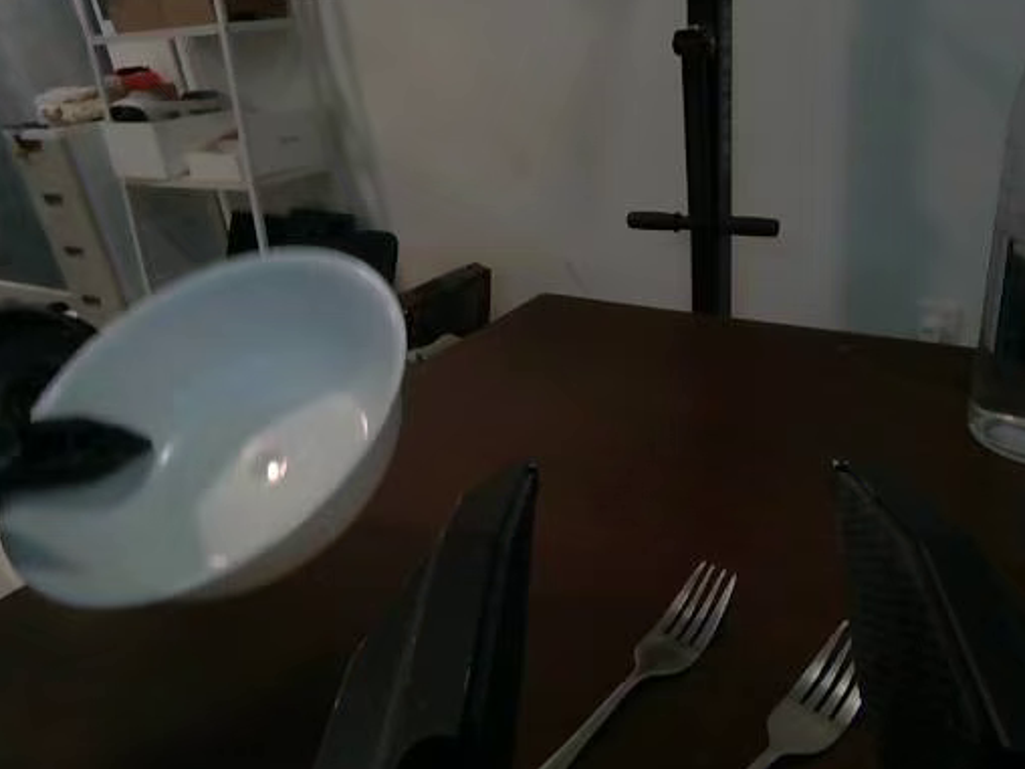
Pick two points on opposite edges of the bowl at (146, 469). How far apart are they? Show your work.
Actual size ≈ 14.7 cm
Edge pixels: (2, 542), (404, 340)
Size in the image = √((404 − 2)² + (542 − 340)²) = 450 px
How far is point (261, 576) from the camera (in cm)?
24.6
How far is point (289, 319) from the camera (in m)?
0.33
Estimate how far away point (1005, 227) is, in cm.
35.4
